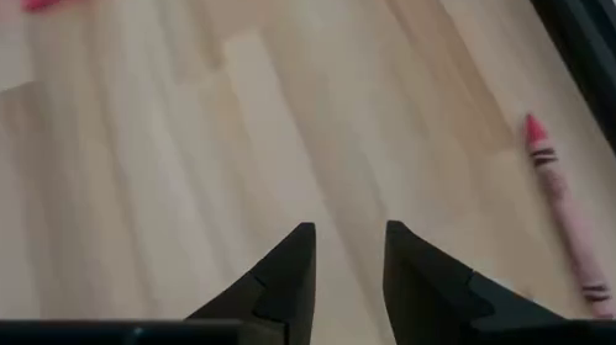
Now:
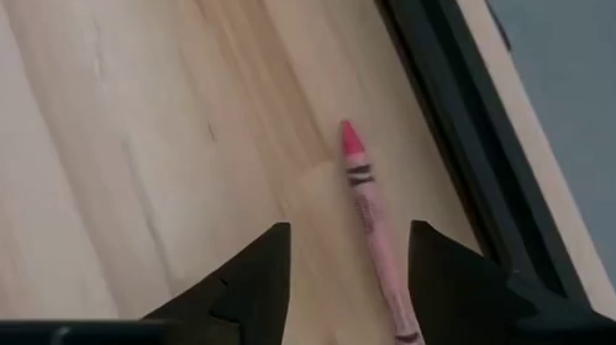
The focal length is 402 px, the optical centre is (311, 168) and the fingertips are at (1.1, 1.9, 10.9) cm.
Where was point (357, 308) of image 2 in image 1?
[548, 262]
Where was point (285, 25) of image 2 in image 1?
[474, 46]
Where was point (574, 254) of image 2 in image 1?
out of view
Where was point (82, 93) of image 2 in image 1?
[320, 98]
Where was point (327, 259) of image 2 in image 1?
[520, 221]
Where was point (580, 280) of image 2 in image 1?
out of view
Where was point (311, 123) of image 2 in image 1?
[500, 118]
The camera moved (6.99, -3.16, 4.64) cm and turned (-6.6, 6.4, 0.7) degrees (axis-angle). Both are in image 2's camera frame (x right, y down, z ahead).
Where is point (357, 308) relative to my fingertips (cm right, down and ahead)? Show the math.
Same point in image 1: (548, 262)
Lens distortion: small
With the camera's turn undone = (548, 262) rotated by (6.6, -6.4, -0.7) degrees = (488, 208)
Disparity in x = 488 - 357 = 131 px
Pixels from centre = 488 - 311 = 177 px
Depth = (focal length · move right - pixels from centre · move ahead) / disparity = (402 · 6.99 - 177 · 4.64) / 131 = (2809.98 - 821.28) / 131 = 1988.7 / 131 = 15.2 cm
Right of the camera = (x - centre x) · depth / focal length = (357 - 311) · 15.2 / 402 = 1.7 cm
Down from the camera = (y - centre y) · depth / focal length = (308 - 168) · 15.2 / 402 = 5.3 cm
From the fingertips = (right, down, depth) - fingertips = (1.7, 5.3, 15.2) - (1.1, 1.9, 10.9) = (0.6, 3.4, 4.3) cm
If I closed now, would that point be between the fingertips? no
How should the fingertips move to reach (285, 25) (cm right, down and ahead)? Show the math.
Same point in image 1: (474, 46)
Lens distortion: small
With the camera's turn undone = (474, 46) rotated by (6.6, -6.4, -0.7) degrees = (428, -3)
Disparity in x = 428 - 285 = 143 px
Pixels from centre = 428 - 311 = 117 px
Depth = (focal length · move right - pixels from centre · move ahead) / disparity = (402 · 6.99 - 117 · 4.64) / 143 = (2809.98 - 542.88) / 143 = 2267.1 / 143 = 15.9 cm
Right of the camera = (x - centre x) · depth / focal length = (285 - 311) · 15.9 / 402 = -1.0 cm
Down from the camera = (y - centre y) · depth / focal length = (25 - 168) · 15.9 / 402 = -5.7 cm
From the fingertips = (right, down, depth) - fingertips = (-1.0, -5.7, 15.9) - (1.1, 1.9, 10.9) = (-2.1, -7.6, 5.0) cm
If I closed now, would that point be between the fingertips? no
